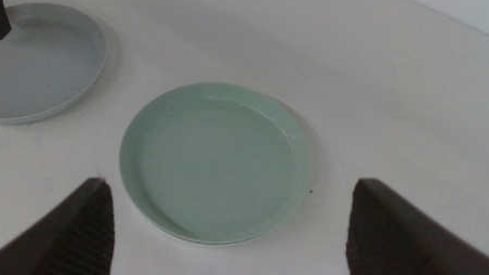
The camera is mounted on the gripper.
I need the distance from the fingertips to the green bowl seen at (214, 160).
(A) 18.1 centimeters
(B) 8.8 centimeters
(C) 4.3 centimeters
(D) 37.2 centimeters
Answer:
(D) 37.2 centimeters
